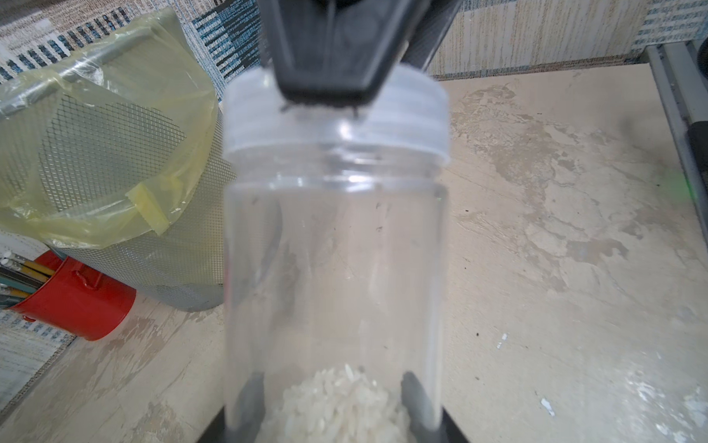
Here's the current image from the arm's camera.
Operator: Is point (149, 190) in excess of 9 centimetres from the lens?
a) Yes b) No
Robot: a) Yes
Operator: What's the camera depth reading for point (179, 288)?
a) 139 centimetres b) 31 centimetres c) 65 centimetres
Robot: b) 31 centimetres
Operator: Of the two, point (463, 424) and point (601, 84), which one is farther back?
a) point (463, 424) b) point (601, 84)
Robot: b) point (601, 84)
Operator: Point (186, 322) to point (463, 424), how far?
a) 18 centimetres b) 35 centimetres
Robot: b) 35 centimetres
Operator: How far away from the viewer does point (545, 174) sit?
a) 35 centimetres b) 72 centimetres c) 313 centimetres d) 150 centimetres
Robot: a) 35 centimetres
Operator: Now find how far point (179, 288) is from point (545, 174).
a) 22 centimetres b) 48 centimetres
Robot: b) 48 centimetres
